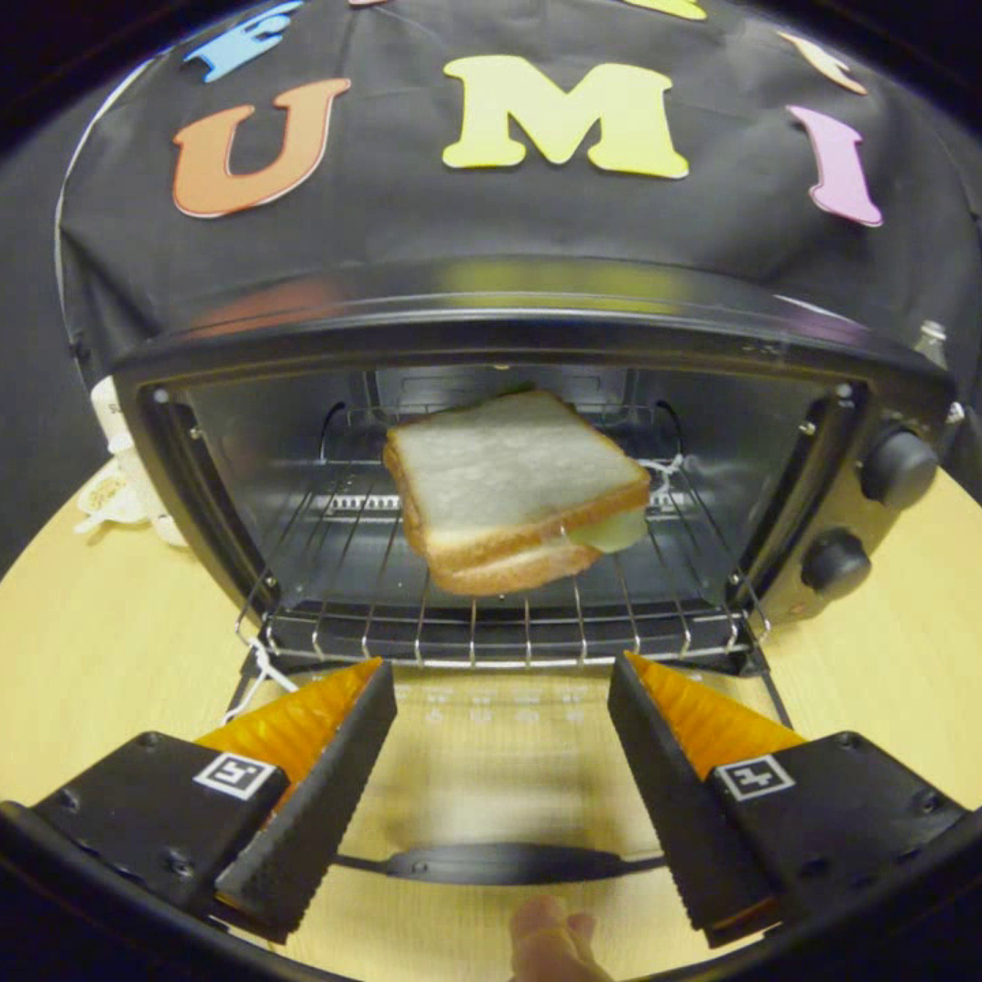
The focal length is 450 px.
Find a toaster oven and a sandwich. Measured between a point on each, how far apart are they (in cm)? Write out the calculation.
Toaster oven: pixel (772, 407), depth ≈ 16.6 cm
Sandwich: pixel (524, 488), depth ≈ 17.9 cm
Gap in the image plane ≈ 11.6 cm
Depth gap = 17.9 - 16.6 = 1.3 cm
Straight-line distance = √(gap in the image plane² + depth gap²) = √(11.6² + 1.3²) = 11.7 cm
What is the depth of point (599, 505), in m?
0.171
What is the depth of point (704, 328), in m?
0.107
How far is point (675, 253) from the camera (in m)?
0.528
